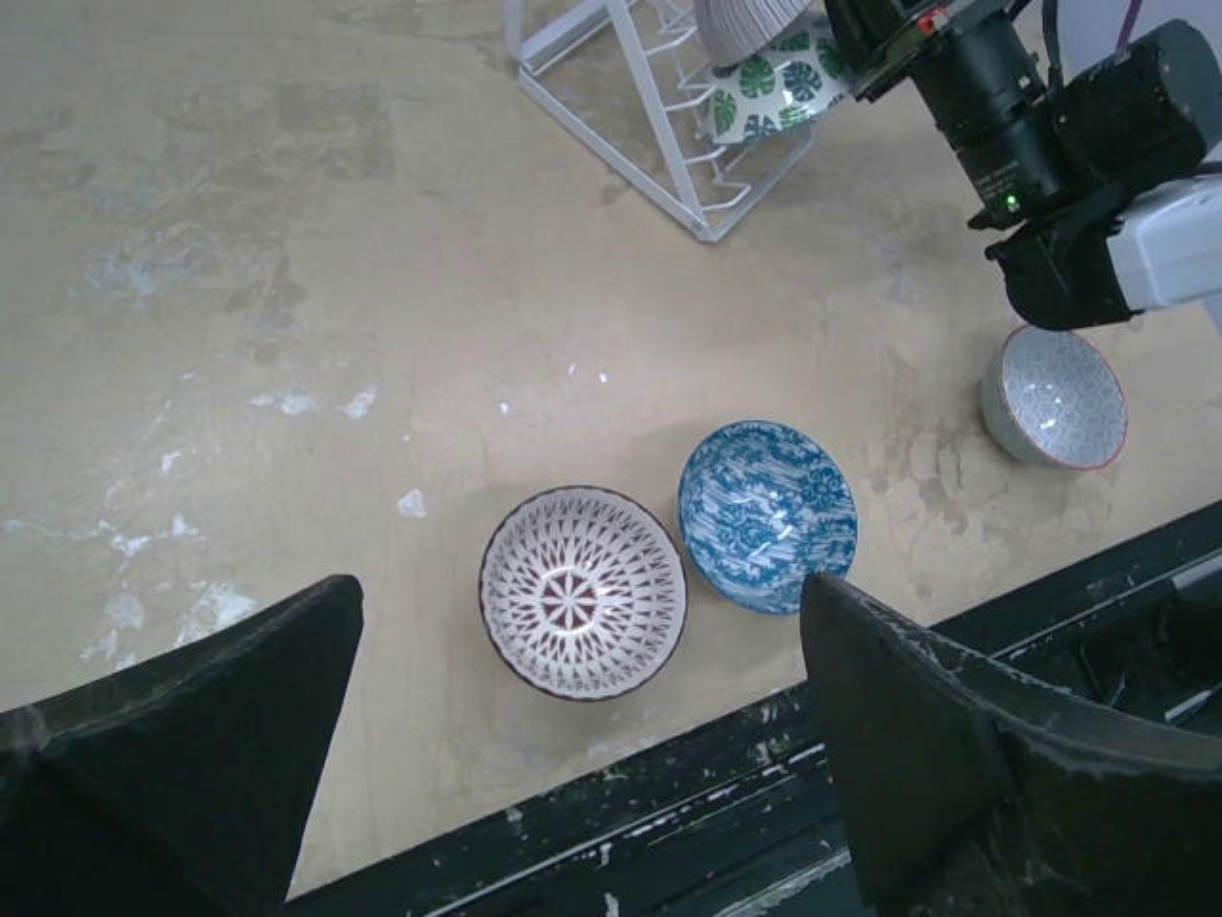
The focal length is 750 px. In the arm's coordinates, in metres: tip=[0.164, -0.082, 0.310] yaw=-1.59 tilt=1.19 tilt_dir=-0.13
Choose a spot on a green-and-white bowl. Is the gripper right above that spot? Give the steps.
Green-and-white bowl: at (787, 85)
Where the gripper would land: (455, 682)
Offset right in the image ≈ 0.169 m
Offset up in the image ≈ 0.357 m
Image right, in the arm's axes = (cos(yaw), sin(yaw)) = (cos(-1.59), sin(-1.59)) = (-0.019, -1.000)
Image up, in the arm's axes = (-sin(yaw), cos(yaw)) = (1.000, -0.019)
Move = offset right × image right + offset up × image up = 0.169 × (-0.019, -1.000) + 0.357 × (1.000, -0.019) = (0.354, -0.176) m
New position = tip + move = (0.164, -0.082) + (0.354, -0.176) = (0.518, -0.258) m
Length of the move = √(0.354² + (-0.176)²) = 0.395 m
Lined up (within 0.02 m)? 0.395 ≥ 0.02, so no
